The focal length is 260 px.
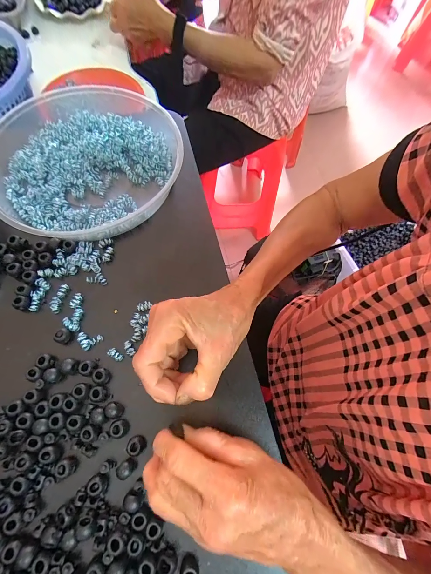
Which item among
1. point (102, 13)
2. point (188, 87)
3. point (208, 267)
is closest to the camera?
point (208, 267)

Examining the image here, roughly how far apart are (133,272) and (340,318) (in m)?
0.246

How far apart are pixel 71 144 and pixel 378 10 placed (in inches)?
96.98

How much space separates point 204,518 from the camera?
0.153 m

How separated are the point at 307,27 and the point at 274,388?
69.4cm

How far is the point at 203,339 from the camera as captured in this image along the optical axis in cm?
20.9

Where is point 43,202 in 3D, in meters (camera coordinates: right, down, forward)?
(-0.211, -0.102, 0.324)

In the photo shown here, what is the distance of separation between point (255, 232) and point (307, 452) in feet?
3.287

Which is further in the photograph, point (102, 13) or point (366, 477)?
point (102, 13)

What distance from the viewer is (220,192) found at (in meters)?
1.346

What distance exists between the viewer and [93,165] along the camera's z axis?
0.351 meters

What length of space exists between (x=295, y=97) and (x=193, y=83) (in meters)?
0.317

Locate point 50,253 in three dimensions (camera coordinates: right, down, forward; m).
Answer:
(-0.187, -0.036, 0.296)

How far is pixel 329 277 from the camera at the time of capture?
78.6cm

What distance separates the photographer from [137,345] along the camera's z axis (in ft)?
0.879

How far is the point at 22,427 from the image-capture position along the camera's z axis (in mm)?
223

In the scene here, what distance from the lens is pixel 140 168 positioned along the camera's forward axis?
1.158 ft

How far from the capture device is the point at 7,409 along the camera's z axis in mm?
229

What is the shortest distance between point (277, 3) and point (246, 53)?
8.8 cm

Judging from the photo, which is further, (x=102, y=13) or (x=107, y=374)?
(x=102, y=13)

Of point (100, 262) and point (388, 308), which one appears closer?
point (388, 308)

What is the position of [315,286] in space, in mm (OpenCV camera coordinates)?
(298, 2, 796)

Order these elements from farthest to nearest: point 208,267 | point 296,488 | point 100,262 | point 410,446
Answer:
1. point 208,267
2. point 100,262
3. point 410,446
4. point 296,488
